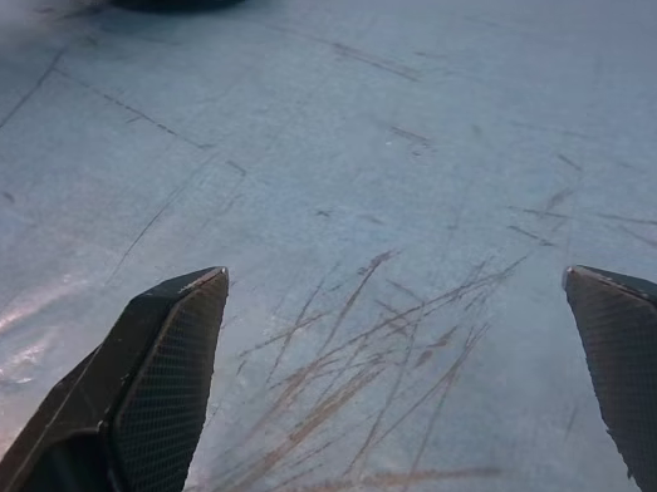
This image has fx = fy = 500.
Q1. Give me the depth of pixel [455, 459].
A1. ~11.6cm

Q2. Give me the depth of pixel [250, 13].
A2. ~25.2cm

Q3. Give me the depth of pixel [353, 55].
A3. ~22.7cm

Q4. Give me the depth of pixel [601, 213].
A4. ~16.5cm

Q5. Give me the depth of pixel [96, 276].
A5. ~14.7cm

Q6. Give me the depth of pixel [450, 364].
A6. ~13.1cm

